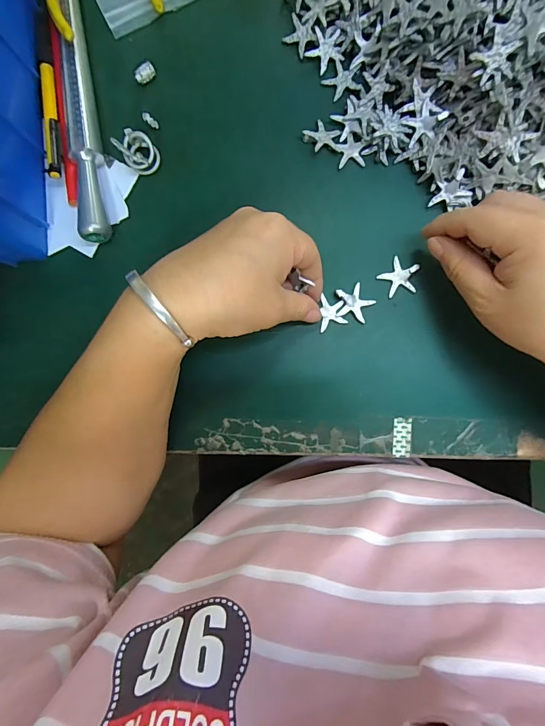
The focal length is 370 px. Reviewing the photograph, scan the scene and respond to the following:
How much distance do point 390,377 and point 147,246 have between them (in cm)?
21.0

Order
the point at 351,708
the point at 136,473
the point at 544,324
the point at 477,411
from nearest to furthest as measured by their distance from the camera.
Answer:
the point at 351,708, the point at 544,324, the point at 136,473, the point at 477,411

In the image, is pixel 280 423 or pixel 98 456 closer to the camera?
pixel 98 456

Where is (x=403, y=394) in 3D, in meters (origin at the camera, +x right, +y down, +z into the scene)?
(0.096, 0.023, 0.271)

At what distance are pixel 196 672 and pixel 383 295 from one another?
24.0 cm

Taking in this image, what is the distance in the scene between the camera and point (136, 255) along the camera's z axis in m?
0.285

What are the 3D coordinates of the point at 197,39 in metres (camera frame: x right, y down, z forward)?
(-0.057, -0.248, 0.284)

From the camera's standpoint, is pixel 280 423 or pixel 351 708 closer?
pixel 351 708

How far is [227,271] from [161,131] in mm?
166

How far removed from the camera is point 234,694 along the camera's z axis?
140 millimetres

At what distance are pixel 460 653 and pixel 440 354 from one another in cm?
17.6

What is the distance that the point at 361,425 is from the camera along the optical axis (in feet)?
0.886

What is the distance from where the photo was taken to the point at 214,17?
0.284 m

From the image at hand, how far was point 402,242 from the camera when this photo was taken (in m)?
0.273

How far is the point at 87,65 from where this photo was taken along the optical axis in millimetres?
274

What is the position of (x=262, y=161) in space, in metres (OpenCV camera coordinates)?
(-0.008, -0.154, 0.283)

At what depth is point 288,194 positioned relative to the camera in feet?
0.926

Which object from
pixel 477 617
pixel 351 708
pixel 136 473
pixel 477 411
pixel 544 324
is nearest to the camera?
pixel 351 708

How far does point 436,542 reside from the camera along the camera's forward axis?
0.206 m

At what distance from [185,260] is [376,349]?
0.497ft

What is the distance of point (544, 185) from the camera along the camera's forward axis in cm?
25.0

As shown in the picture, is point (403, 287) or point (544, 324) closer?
point (544, 324)

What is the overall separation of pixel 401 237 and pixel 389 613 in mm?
238
